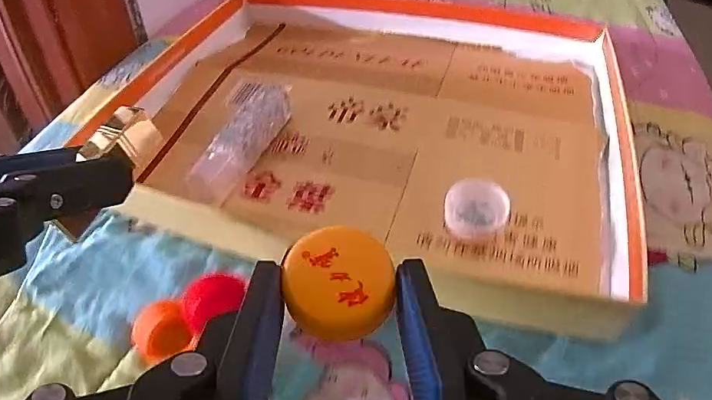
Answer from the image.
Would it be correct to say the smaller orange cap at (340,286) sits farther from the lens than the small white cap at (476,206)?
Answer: no
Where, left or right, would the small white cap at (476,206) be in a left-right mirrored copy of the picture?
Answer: left
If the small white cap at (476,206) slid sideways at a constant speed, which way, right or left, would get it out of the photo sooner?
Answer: right
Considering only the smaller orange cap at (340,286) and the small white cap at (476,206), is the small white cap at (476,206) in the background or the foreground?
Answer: the background
